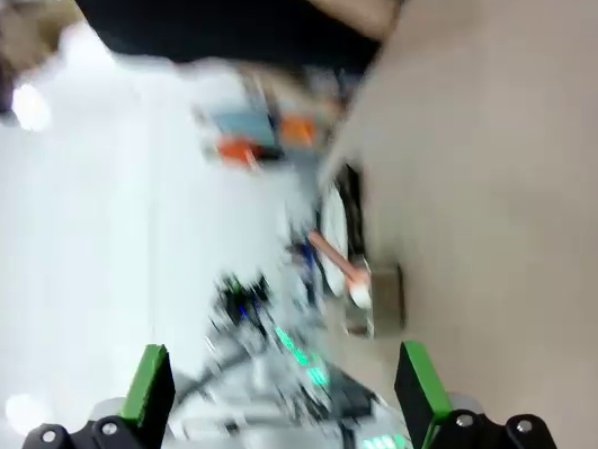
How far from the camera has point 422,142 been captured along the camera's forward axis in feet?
1.744

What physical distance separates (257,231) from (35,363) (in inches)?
125.68

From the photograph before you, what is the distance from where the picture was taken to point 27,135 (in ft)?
13.464

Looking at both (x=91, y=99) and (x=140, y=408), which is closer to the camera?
(x=140, y=408)

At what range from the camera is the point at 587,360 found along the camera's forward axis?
0.230 m

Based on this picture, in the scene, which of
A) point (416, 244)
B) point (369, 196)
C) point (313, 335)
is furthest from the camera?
point (313, 335)

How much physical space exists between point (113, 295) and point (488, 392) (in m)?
4.764

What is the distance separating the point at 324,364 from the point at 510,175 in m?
2.016

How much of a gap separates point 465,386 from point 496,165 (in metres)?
0.240

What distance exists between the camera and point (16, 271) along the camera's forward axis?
12.488 feet

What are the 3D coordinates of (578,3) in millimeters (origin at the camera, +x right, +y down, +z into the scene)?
(208, -167, 221)

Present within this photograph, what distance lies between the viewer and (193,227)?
4.990 m

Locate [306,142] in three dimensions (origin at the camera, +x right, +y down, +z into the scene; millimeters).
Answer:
(99, -1010, 4984)

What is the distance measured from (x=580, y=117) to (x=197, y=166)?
5.077 meters

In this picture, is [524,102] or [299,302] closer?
[524,102]

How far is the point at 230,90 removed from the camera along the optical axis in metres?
5.154

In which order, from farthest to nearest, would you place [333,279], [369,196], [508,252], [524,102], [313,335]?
1. [313,335]
2. [333,279]
3. [369,196]
4. [508,252]
5. [524,102]

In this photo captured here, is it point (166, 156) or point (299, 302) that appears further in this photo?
point (166, 156)

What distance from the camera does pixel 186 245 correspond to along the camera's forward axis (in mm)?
4959

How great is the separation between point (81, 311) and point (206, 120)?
9.217 ft

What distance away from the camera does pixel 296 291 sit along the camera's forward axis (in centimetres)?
274.9

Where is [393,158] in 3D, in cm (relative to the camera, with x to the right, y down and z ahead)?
(15.3, -10.8, 64.6)

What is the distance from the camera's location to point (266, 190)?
524.2cm
